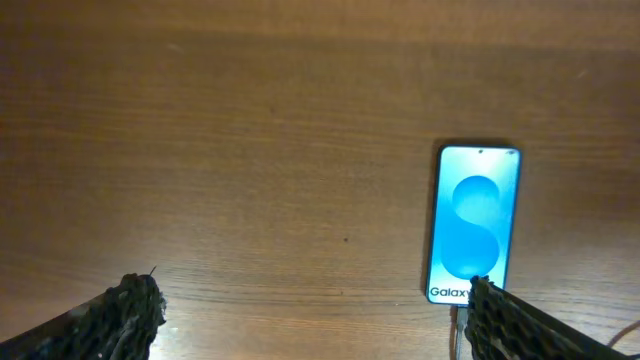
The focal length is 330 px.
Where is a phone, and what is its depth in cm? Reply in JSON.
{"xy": [478, 169], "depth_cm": 30.5}
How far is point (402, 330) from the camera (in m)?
0.34
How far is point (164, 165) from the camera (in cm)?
32.0
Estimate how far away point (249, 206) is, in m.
0.32
